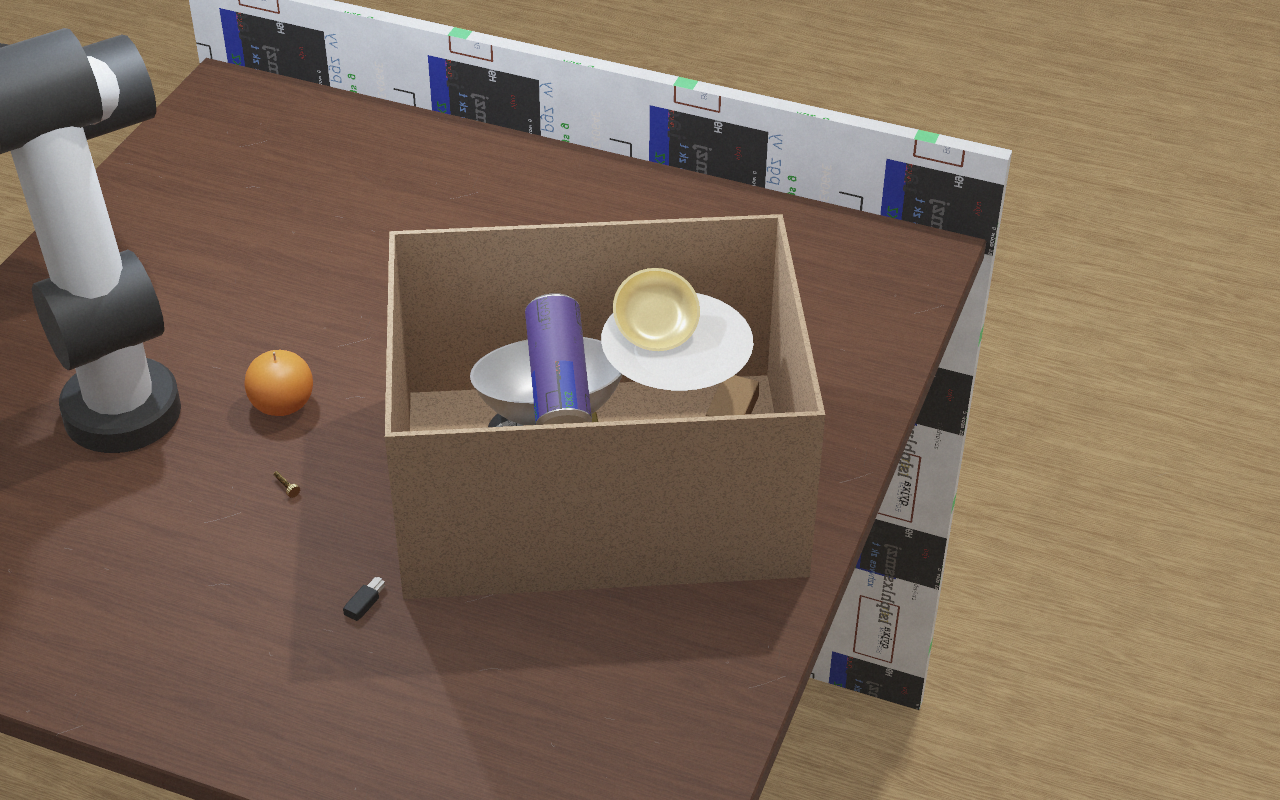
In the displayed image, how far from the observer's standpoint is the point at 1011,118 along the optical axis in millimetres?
4082

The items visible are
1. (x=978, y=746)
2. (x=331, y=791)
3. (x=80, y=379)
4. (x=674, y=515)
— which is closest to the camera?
(x=331, y=791)

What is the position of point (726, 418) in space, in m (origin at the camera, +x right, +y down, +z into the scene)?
(0.079, 0.017, 1.809)

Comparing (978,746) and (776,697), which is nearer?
(776,697)

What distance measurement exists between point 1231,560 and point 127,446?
6.108 feet

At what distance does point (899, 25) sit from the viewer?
14.234 feet

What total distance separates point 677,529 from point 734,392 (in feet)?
0.66

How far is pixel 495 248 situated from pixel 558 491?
304 millimetres

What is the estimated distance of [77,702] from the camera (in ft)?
6.05

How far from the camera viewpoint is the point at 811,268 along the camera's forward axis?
2.32 m

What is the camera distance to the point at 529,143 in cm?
249.6

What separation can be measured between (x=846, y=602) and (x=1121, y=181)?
1442 millimetres

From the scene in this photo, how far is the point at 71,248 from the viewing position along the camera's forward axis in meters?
1.95

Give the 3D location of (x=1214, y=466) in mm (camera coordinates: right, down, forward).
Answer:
(965, 112, 3340)

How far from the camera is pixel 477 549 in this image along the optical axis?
1.90m

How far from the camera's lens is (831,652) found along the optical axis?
2.95 metres

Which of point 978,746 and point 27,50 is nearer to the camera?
point 27,50

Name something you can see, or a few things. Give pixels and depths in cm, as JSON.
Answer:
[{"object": "plug", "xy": [363, 599], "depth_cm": 192.2}, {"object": "can", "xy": [557, 360], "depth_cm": 186.9}]
